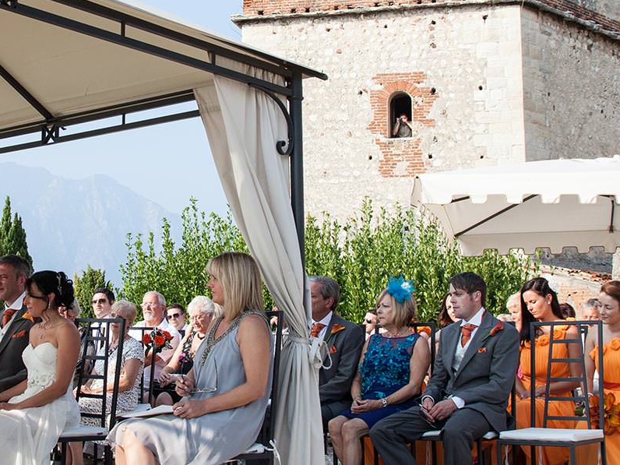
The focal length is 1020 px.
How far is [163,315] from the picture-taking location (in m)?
9.37

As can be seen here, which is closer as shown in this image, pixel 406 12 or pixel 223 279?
pixel 223 279

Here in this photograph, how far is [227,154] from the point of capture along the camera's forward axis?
566cm

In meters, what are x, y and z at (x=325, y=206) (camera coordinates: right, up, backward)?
(0.26, 0.47, -17.83)

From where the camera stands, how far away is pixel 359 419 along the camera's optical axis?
20.5 ft

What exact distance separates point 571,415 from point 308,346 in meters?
2.10

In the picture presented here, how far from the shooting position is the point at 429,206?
8765 mm

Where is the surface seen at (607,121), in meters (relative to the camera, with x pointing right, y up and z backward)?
(5.37, 2.05, -19.22)

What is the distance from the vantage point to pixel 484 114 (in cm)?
1752

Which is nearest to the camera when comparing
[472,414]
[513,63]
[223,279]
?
[223,279]

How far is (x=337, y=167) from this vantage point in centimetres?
1791

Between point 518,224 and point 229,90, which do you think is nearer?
point 229,90

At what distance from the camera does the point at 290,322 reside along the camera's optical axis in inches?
213

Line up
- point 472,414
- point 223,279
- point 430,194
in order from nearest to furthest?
point 223,279 < point 472,414 < point 430,194

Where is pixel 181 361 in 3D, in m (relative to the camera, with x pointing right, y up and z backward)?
(-1.00, -1.00, -7.89)

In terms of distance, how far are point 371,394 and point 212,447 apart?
6.53 feet

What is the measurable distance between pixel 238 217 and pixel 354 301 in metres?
9.70

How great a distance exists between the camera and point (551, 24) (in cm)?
1792

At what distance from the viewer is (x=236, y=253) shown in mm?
5105

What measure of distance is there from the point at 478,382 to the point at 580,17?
1371 cm

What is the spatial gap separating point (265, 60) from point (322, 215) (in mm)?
12045

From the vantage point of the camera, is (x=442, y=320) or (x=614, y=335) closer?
(x=614, y=335)

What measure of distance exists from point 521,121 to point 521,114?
5.1 inches
